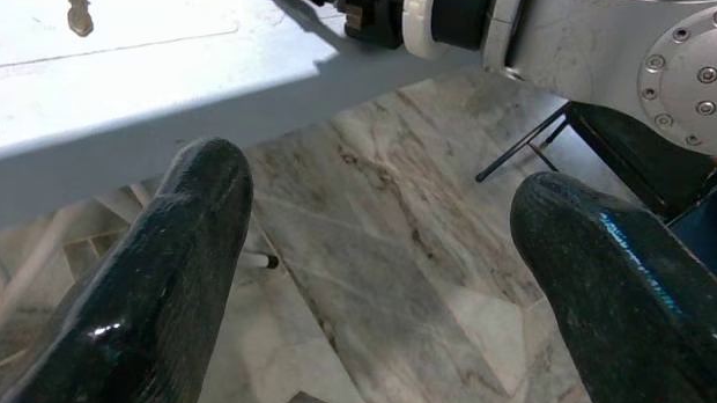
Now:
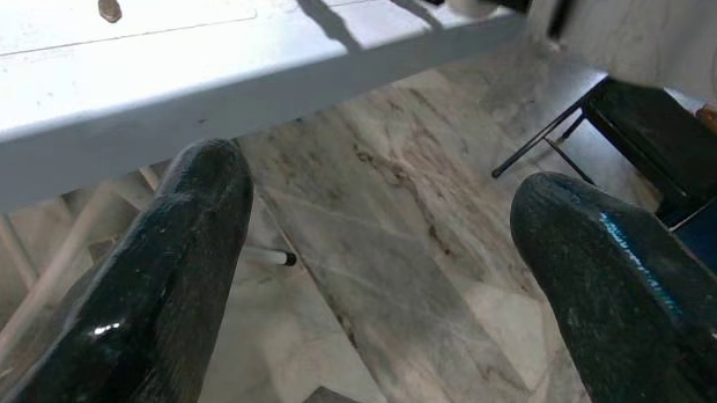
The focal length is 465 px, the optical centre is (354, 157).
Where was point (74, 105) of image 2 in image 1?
[37, 129]
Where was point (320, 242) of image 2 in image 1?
[303, 245]
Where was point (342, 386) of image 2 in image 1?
[322, 391]
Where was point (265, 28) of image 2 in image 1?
[247, 43]
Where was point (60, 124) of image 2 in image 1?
[21, 150]
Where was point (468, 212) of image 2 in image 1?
[452, 216]
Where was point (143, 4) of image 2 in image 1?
[118, 15]
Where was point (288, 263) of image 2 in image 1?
[270, 266]
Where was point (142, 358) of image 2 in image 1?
on the gripper
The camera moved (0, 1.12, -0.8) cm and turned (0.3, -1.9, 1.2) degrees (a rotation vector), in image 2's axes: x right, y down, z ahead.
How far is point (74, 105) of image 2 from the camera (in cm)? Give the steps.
Match in image 1: (37, 129)
Lens distortion: small
Without the rotation = (37, 129) rotated by (-0.3, 1.9, -1.2) degrees = (59, 138)
Shift in y = 138 - 105 = 33 px
Pixels from centre = 138 - 157 = -19 px
Depth = (focal length · move down - pixels from centre · move ahead) / shift = (465 · 1.12 - (-19) · (-0.8)) / 33 = (520.8 - 15.2) / 33 = 505.6 / 33 = 15.3 cm
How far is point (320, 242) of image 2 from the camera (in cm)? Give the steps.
Match in image 1: (303, 245)
Lens distortion: small
Without the rotation = (303, 245) rotated by (-0.3, 1.9, -1.2) degrees = (320, 248)
Shift in y = 248 - 242 = 6 px, too small to triangulate
Depth by eye ≈ 95.9 cm
